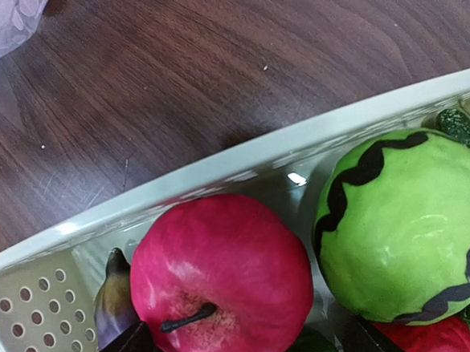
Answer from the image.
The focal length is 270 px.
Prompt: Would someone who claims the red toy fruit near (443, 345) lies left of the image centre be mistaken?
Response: yes

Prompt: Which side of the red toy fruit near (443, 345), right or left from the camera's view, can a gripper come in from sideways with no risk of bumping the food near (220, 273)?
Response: right

